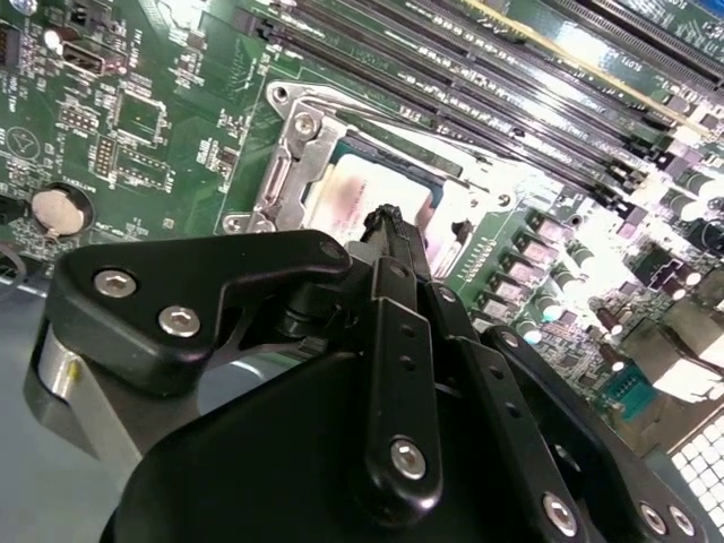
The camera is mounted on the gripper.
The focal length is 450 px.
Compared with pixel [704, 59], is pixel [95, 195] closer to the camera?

no

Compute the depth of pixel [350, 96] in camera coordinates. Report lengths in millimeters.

160 mm

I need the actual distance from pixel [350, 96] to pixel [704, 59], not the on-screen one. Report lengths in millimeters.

117 mm

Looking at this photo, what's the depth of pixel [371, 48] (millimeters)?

151 mm

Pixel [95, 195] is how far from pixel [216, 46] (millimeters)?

80 mm

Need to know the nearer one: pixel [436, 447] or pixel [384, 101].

pixel [436, 447]

